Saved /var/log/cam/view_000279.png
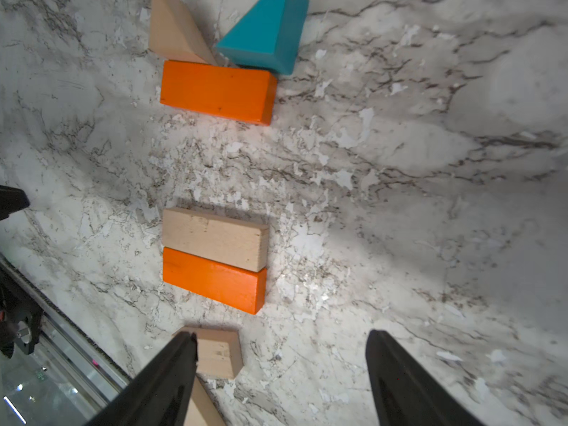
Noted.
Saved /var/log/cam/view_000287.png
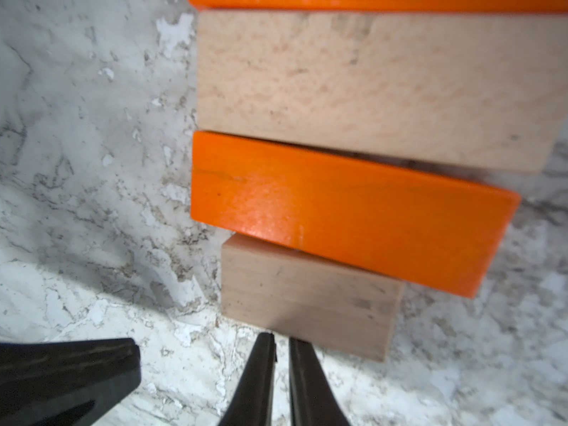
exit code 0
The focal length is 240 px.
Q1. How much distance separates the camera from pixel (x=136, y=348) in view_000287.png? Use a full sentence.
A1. The estimated depth of pixel (x=136, y=348) in view_000287.png from the camera is 9.7 cm.

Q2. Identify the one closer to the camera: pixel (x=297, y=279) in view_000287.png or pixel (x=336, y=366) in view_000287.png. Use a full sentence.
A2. Measured from the camera, the closer of pixel (x=297, y=279) in view_000287.png and pixel (x=336, y=366) in view_000287.png is pixel (x=297, y=279) in view_000287.png.

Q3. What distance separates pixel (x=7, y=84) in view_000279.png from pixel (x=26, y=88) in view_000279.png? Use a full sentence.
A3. Measured point to point, pixel (x=7, y=84) in view_000279.png and pixel (x=26, y=88) in view_000279.png are 4.2 cm apart.

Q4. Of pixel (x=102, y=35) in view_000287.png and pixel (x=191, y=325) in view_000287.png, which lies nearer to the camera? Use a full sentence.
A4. In the depth comparison of pixel (x=102, y=35) in view_000287.png and pixel (x=191, y=325) in view_000287.png, the closer one is pixel (x=102, y=35) in view_000287.png.

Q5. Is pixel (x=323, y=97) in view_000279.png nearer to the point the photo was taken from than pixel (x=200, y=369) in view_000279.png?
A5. Yes

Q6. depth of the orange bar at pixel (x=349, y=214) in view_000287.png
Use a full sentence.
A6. The orange bar at pixel (x=349, y=214) in view_000287.png lies at roughly 6.8 cm from the camera.

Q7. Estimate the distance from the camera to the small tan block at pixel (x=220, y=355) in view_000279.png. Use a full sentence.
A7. By my estimate, the small tan block at pixel (x=220, y=355) in view_000279.png is 18.2 cm from the camera.

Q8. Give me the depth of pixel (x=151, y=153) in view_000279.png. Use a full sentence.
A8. From the lens, pixel (x=151, y=153) in view_000279.png is about 20.4 cm away.

